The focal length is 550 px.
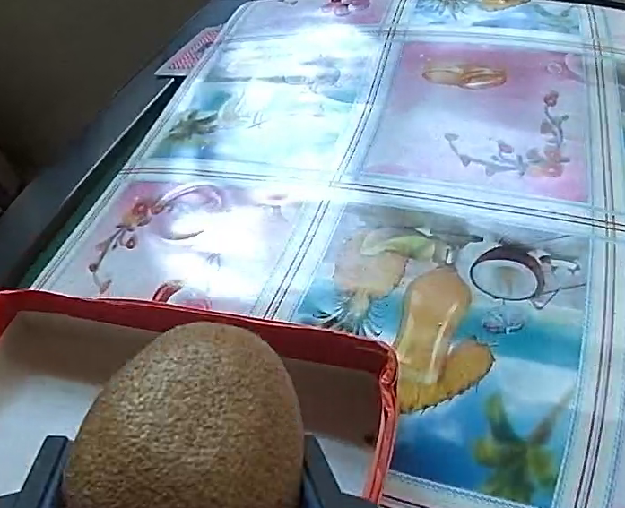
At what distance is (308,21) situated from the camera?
0.41 metres

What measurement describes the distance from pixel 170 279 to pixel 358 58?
0.670 feet

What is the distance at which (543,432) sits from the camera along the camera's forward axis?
18.0cm

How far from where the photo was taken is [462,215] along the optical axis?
0.26 metres

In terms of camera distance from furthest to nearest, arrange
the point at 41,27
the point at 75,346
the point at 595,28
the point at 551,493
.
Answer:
the point at 41,27 → the point at 595,28 → the point at 75,346 → the point at 551,493

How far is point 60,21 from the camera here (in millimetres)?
1350

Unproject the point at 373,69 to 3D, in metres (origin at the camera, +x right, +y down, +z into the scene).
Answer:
(0.045, -0.122, 0.354)

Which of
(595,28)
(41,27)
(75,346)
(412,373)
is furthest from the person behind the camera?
(41,27)

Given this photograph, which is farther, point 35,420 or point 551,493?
point 35,420

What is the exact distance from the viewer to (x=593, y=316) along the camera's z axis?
0.21m

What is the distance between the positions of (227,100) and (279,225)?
137 millimetres

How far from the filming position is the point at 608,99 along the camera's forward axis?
292mm

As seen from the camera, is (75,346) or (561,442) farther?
(75,346)

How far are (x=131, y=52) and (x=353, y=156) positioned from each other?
129.4 centimetres

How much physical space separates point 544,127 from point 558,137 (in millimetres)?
11

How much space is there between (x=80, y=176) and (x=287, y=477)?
31.7 centimetres

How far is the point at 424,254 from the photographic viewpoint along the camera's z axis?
0.25 meters

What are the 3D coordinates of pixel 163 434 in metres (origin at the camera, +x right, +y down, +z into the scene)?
(-0.025, 0.031, 0.089)

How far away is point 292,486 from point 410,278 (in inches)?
6.12

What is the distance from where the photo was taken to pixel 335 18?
404mm

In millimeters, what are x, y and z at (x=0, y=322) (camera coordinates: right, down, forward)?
(-156, 33, 245)

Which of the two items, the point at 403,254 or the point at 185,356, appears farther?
the point at 403,254

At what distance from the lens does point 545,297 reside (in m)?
0.22
